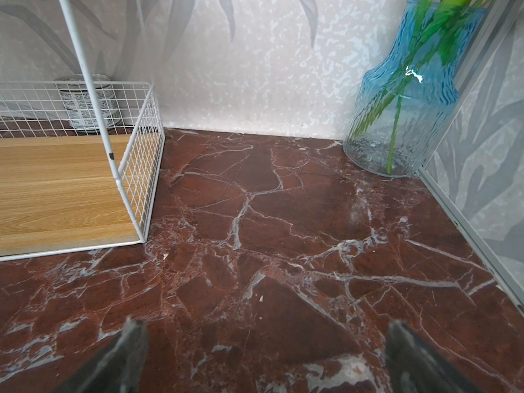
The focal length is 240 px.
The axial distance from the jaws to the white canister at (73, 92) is 30.2 centimeters.
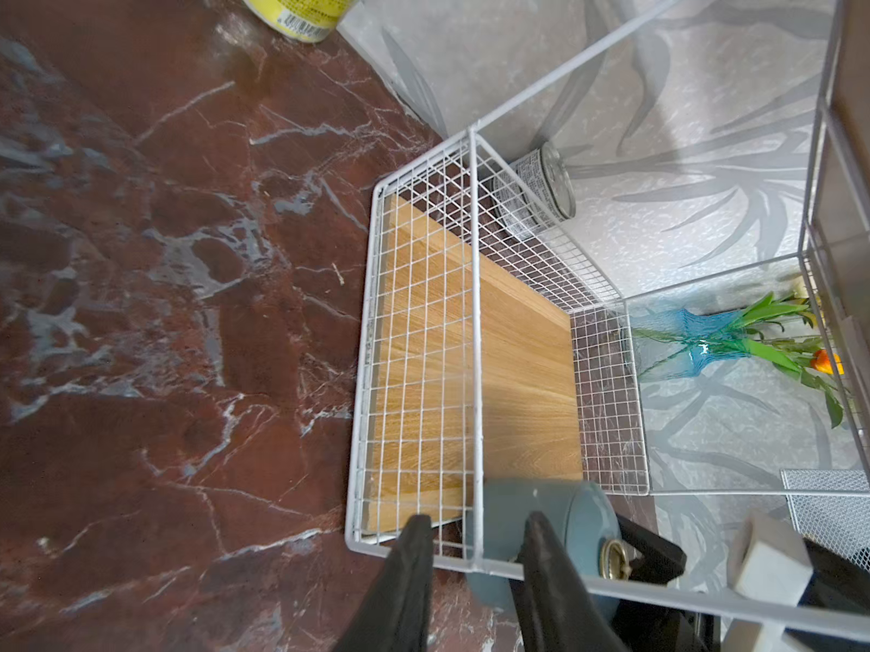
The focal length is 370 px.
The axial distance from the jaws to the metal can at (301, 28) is 19.1 centimeters.
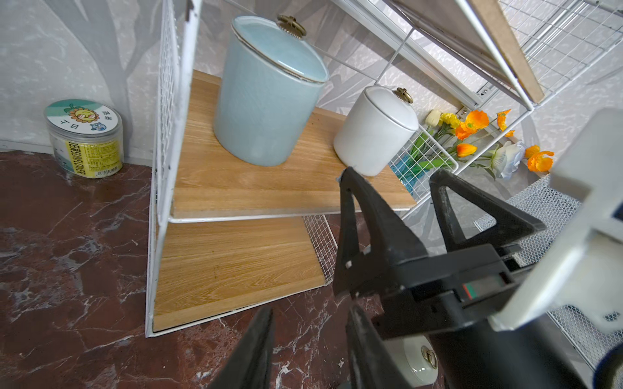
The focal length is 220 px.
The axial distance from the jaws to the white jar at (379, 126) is 17.6 centimeters.
